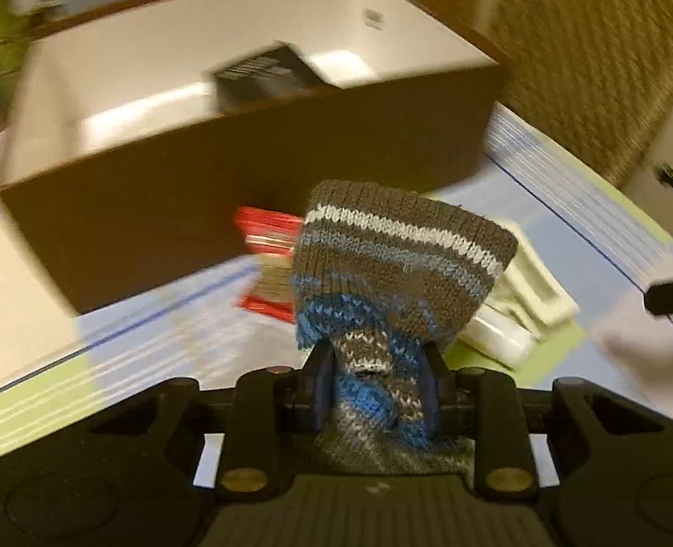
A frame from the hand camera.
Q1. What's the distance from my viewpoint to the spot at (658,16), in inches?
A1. 20.3

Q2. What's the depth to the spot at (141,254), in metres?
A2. 0.261

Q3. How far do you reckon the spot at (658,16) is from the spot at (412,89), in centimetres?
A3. 63.5

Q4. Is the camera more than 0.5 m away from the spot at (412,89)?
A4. no

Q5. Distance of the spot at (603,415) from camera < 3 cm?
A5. no

